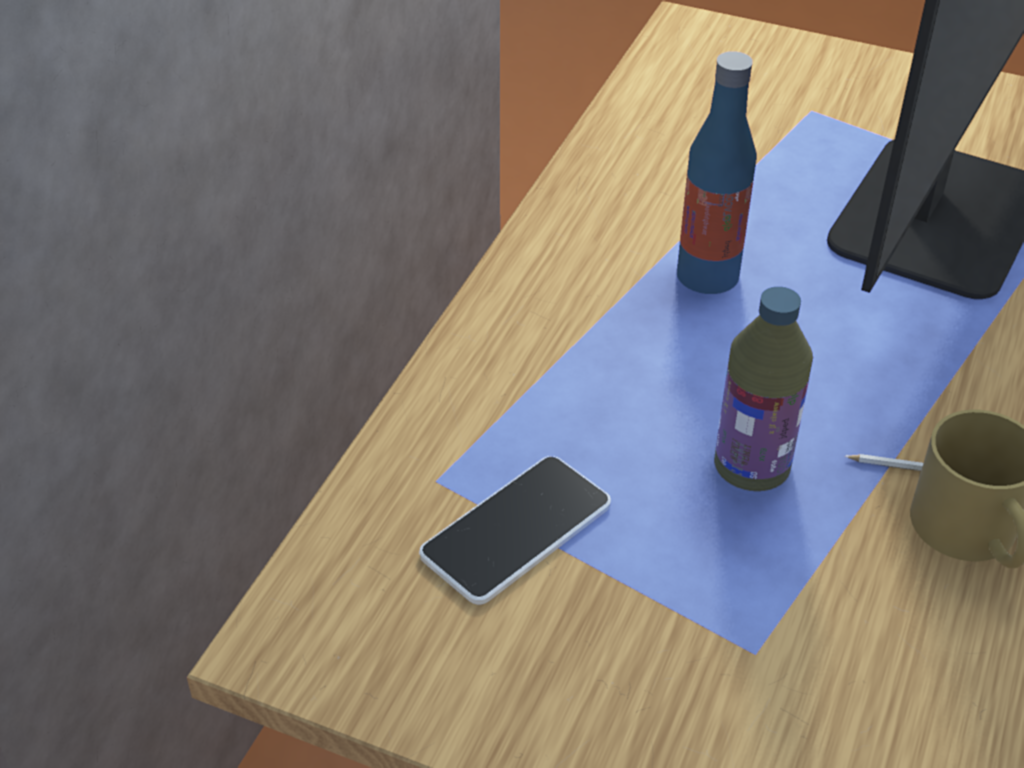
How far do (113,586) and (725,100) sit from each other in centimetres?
71.2

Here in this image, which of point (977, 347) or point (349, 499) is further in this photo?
point (977, 347)

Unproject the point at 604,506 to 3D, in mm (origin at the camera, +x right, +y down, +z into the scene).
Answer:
(74, 98, 1149)

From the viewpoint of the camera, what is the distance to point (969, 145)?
1530mm

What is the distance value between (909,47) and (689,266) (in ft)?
6.061

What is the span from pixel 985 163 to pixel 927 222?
0.129 meters

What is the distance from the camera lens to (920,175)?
3.985 feet

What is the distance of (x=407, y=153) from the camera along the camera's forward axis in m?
1.714

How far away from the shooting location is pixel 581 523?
113.6cm

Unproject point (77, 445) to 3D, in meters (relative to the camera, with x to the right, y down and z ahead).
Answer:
(-0.370, 0.052, 1.227)

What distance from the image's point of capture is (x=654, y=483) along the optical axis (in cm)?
117.7

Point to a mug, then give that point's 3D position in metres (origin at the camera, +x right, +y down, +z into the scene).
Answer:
(966,504), at (0.341, 0.090, 1.081)

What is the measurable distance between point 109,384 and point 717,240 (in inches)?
21.77

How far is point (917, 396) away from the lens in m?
1.252

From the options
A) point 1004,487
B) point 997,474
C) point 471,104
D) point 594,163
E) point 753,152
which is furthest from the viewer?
point 471,104

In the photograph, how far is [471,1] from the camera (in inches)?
69.65

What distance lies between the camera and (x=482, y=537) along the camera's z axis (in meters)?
1.124

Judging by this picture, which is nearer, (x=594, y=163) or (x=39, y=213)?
(x=39, y=213)
